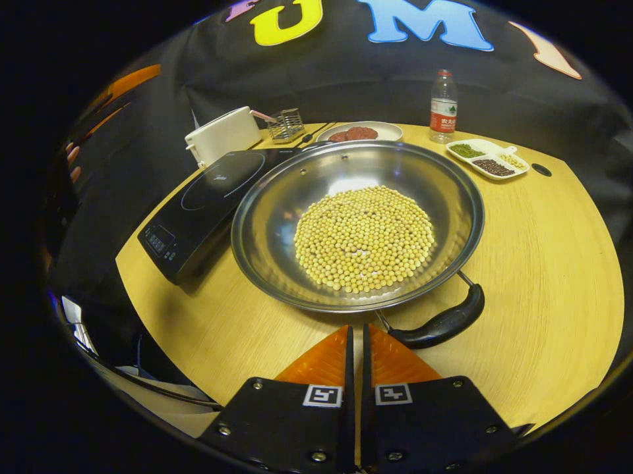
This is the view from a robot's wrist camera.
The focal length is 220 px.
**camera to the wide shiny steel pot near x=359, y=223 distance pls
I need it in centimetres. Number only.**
24.8

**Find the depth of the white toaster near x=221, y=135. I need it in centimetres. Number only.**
49.2

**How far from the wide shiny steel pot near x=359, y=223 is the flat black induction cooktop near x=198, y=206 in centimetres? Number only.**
26.3

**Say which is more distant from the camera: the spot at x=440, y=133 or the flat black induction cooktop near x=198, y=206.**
spot at x=440, y=133

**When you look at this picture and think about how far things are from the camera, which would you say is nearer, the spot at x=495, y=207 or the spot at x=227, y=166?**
spot at x=495, y=207

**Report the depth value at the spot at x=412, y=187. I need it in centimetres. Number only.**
24.5

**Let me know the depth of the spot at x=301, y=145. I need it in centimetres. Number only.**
49.2

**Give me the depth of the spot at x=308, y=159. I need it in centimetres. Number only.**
28.3

